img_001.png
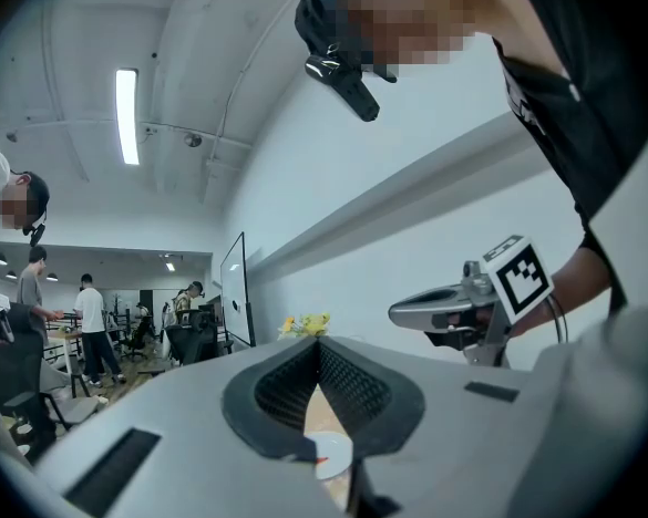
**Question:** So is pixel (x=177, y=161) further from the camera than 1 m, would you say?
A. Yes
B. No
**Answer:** A

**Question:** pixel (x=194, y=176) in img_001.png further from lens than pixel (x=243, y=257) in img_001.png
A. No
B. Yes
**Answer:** B

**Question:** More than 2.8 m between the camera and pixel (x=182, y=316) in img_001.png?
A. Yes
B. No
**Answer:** B

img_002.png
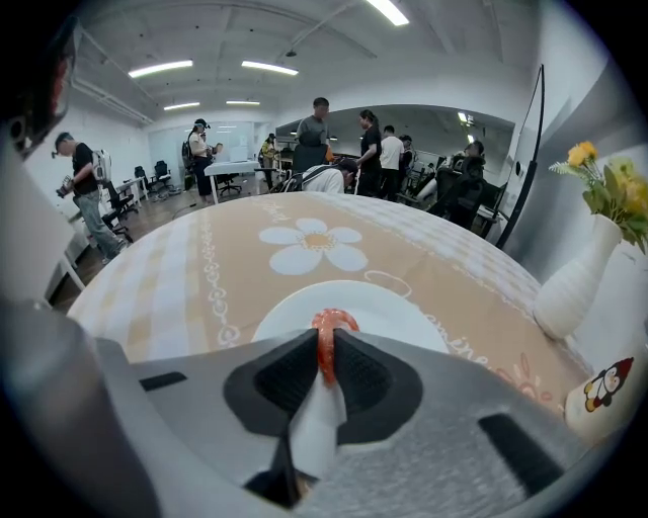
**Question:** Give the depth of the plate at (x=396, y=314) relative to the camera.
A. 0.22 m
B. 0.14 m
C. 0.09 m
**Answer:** B

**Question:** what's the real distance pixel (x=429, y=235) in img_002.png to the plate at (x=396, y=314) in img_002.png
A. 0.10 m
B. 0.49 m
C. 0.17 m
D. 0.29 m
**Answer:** D

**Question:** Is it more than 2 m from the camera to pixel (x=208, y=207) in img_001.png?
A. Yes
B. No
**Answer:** A

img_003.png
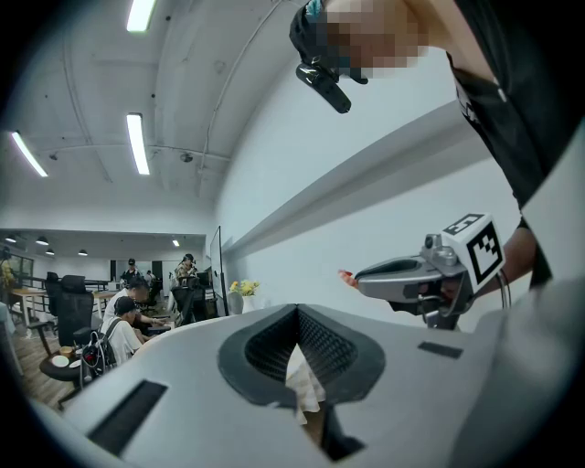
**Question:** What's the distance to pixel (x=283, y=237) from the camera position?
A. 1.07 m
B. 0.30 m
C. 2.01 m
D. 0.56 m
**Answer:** A

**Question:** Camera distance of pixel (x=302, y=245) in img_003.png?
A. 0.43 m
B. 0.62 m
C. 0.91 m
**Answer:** C

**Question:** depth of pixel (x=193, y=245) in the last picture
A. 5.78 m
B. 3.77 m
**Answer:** A

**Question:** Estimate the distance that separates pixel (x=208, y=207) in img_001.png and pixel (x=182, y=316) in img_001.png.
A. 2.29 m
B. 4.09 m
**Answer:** A

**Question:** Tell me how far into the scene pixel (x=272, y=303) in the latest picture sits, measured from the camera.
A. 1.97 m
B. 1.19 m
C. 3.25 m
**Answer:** B

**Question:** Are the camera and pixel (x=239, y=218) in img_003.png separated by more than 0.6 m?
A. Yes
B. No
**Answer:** A

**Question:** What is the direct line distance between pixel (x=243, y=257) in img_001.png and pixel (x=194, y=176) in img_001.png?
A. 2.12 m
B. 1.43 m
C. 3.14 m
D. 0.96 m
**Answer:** A

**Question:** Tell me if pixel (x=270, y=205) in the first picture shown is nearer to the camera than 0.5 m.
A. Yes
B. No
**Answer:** B

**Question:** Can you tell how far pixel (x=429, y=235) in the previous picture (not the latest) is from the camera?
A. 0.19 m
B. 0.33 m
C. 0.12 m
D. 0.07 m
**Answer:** B

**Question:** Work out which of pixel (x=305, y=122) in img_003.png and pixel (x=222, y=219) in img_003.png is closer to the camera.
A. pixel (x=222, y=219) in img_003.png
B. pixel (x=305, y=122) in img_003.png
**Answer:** B

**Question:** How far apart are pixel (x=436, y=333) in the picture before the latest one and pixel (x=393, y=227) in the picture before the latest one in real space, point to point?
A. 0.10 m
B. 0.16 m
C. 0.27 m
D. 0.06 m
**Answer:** C

